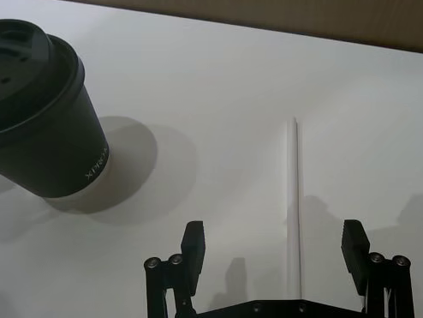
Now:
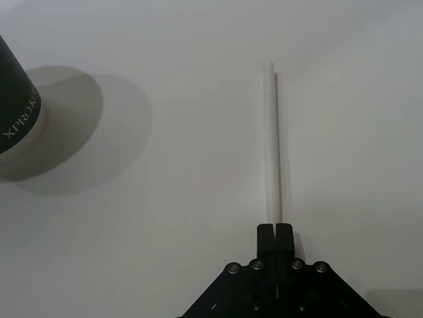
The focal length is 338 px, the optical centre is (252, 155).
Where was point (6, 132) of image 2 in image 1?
[87, 174]
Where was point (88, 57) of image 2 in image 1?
[142, 110]
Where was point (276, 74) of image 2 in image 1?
[297, 123]
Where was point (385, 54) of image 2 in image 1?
[389, 110]
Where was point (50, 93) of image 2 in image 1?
[112, 140]
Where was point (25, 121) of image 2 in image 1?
[100, 164]
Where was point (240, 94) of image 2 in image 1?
[270, 143]
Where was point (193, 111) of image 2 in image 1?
[232, 157]
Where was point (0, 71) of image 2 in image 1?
[90, 127]
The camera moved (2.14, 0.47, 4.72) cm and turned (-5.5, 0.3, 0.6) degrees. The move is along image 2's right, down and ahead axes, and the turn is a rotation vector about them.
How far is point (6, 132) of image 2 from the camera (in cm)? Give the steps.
In image 1: (87, 174)
Lens distortion: small
Corrected for the turn = (87, 174) rotated by (5.5, -0.3, -0.6) degrees = (85, 143)
Shift in x = 85 - 6 = 79 px
Pixels from centre = 85 - 252 = -167 px
Depth = (focal length · move right - pixels from centre · move ahead) / shift = (338 · 2.14 - (-167) · 4.72) / 79 = (723.32 - (-788.24)) / 79 = 1511.56 / 79 = 19.1 cm
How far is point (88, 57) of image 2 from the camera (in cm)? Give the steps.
In image 1: (142, 110)
Lens distortion: small
Corrected for the turn = (142, 110) rotated by (5.5, -0.3, -0.6) degrees = (137, 78)
Shift in x = 137 - 88 = 49 px
Pixels from centre = 137 - 252 = -115 px
Depth = (focal length · move right - pixels from centre · move ahead) / shift = (338 · 2.14 - (-115) · 4.72) / 49 = (723.32 - (-542.8)) / 49 = 1266.12 / 49 = 25.8 cm
